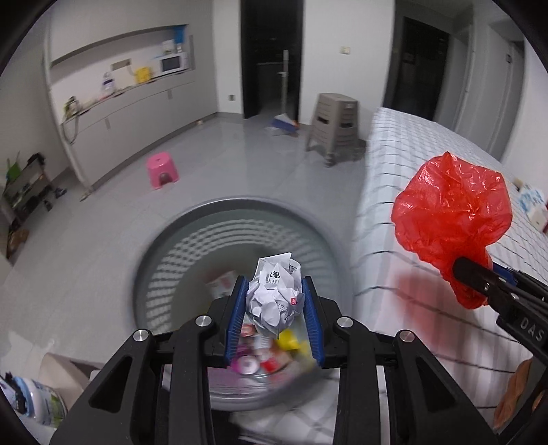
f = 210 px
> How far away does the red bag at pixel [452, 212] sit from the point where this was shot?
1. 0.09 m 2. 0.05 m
1
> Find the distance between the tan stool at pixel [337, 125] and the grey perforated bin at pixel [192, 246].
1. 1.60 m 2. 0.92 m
1
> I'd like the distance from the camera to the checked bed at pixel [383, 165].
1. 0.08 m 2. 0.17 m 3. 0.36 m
3
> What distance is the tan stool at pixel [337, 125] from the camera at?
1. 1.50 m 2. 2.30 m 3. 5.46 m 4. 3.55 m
1
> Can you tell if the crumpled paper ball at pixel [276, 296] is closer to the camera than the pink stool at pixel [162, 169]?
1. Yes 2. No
1
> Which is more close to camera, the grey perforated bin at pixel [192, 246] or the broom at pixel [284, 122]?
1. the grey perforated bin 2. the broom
1
